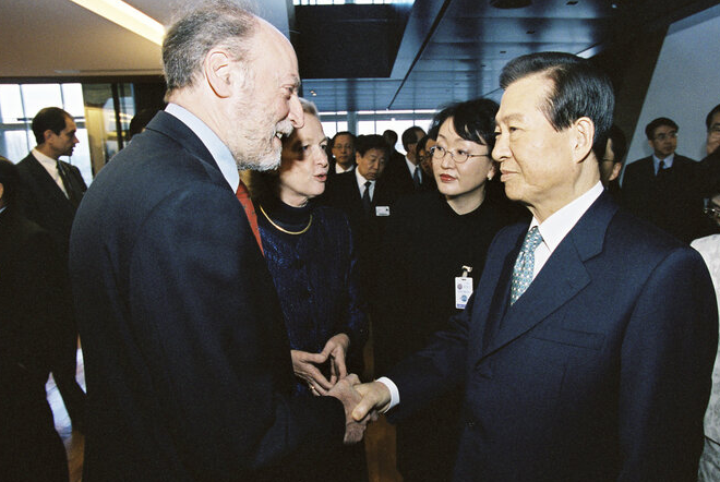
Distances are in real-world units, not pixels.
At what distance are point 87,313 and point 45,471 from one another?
2.10 metres

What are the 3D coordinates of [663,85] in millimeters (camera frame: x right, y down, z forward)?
(4758, -2428, 6869)

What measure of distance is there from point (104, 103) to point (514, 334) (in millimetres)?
8573

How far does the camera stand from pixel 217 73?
99 cm

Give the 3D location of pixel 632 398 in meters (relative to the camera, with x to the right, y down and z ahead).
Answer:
(0.57, 0.33, 0.90)

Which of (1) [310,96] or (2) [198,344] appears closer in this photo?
(2) [198,344]

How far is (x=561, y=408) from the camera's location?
38.4 inches

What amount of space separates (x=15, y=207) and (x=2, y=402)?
3.37 ft

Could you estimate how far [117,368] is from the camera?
2.79 ft

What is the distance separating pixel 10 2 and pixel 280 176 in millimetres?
3224

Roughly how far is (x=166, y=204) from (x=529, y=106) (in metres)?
0.88

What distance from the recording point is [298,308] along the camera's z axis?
1.64 metres

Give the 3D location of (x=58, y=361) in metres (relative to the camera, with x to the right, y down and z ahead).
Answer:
(-1.68, 0.67, 2.46)

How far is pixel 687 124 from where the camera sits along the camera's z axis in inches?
250

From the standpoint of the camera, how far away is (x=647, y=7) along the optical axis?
5.71 m

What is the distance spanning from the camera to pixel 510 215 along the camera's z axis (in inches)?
81.0

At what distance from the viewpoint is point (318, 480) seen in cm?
126

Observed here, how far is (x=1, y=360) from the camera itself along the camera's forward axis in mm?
2189

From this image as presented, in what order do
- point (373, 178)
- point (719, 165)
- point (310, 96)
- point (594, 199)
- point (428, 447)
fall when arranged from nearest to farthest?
point (594, 199) → point (719, 165) → point (428, 447) → point (373, 178) → point (310, 96)

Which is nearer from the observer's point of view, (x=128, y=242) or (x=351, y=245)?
(x=128, y=242)

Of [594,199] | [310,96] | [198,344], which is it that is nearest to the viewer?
[198,344]

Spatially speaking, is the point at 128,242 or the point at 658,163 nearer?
the point at 128,242

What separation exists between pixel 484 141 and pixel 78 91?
8563 millimetres
